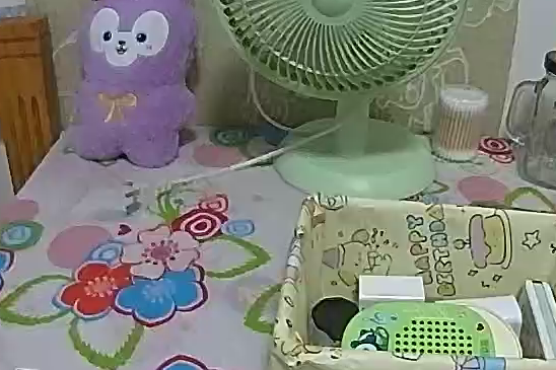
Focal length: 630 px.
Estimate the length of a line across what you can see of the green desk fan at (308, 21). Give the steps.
Real span: about 20.1 cm
Edges: (218, 13), (453, 34)
Apparent span = sqrt((453 - 218)^2 + (34 - 13)^2) = 236 px
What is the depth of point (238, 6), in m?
0.505
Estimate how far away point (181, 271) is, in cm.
50.1
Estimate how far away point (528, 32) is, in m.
0.714
